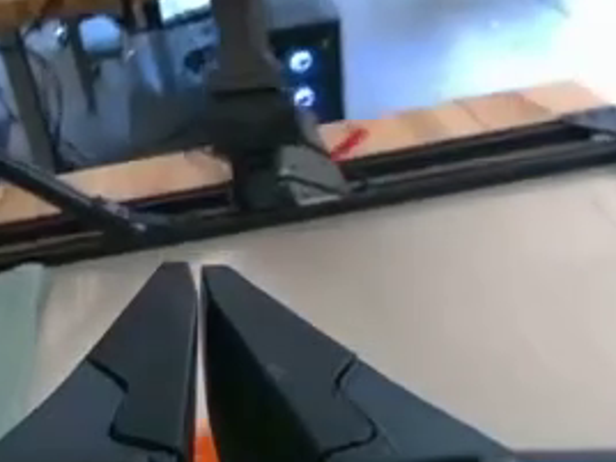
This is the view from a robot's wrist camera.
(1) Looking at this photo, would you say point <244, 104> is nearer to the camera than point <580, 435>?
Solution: No
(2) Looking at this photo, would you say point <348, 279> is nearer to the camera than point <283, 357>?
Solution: No
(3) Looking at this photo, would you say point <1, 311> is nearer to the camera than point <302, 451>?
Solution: No
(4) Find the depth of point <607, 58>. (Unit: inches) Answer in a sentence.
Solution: The estimated depth of point <607, 58> from the camera is 120.9 inches.
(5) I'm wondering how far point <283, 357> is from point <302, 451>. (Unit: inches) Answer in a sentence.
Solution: The estimated distance from point <283, 357> to point <302, 451> is 0.6 inches.
